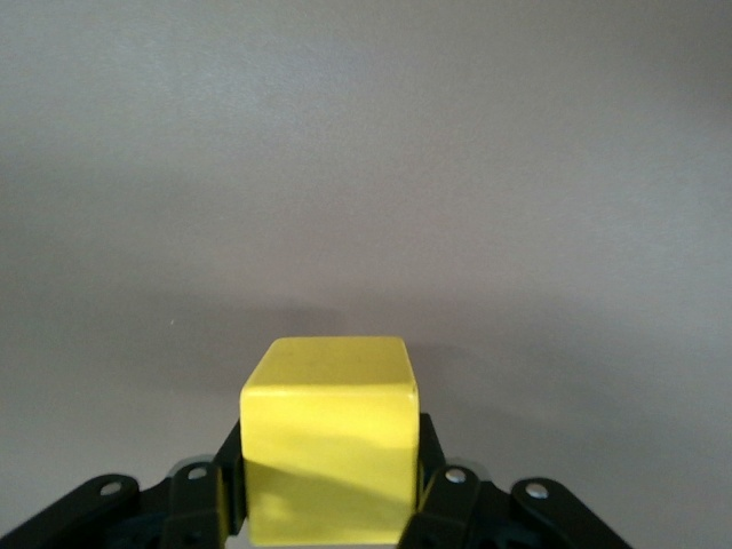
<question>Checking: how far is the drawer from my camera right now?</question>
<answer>The camera can't see the drawer from here.</answer>
